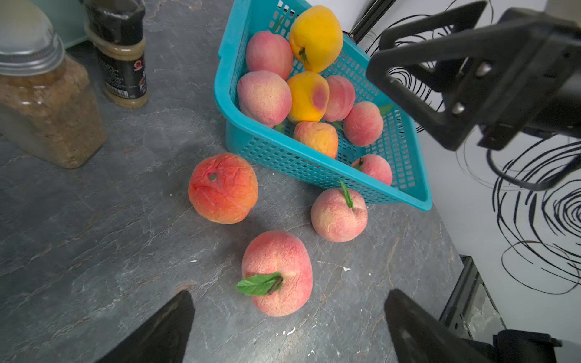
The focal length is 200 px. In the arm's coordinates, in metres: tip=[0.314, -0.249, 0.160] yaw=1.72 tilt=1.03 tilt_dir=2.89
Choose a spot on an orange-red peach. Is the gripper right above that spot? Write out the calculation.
Orange-red peach: at (275, 252)
Where the gripper would land: (209, 291)
Error right in the image ~ 0.041 m
Error up in the image ~ 0.031 m
Image right, in the arm's axes = (cos(yaw), sin(yaw)) = (cos(1.72), sin(1.72)) = (-0.149, 0.989)
Image up, in the arm's axes = (-sin(yaw), cos(yaw)) = (-0.989, -0.149)
Move = error right * image right + error up * image up = 0.041 * (-0.149, 0.989) + 0.031 * (-0.989, -0.149) = (-0.037, 0.036) m
Goal = tip + move = (0.314, -0.249) + (-0.037, 0.036) = (0.277, -0.213) m
Distance to move = sqrt((-0.037)**2 + 0.036**2) = 0.052 m
Lined up (within 0.02 m)? 0.052 >= 0.02, so no
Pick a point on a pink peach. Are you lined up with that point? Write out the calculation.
Pink peach: at (364, 121)
Where the gripper would land: (209, 291)
Error right in the image ~ 0.223 m
Error up in the image ~ 0.263 m
Image right, in the arm's axes = (cos(yaw), sin(yaw)) = (cos(1.72), sin(1.72)) = (-0.149, 0.989)
Image up, in the arm's axes = (-sin(yaw), cos(yaw)) = (-0.989, -0.149)
Move = error right * image right + error up * image up = 0.223 * (-0.149, 0.989) + 0.263 * (-0.989, -0.149) = (-0.293, 0.181) m
Goal = tip + move = (0.314, -0.249) + (-0.293, 0.181) = (0.021, -0.068) m
Distance to move = sqrt((-0.293)**2 + 0.181**2) = 0.344 m
Lined up (within 0.02 m)? 0.344 >= 0.02, so no
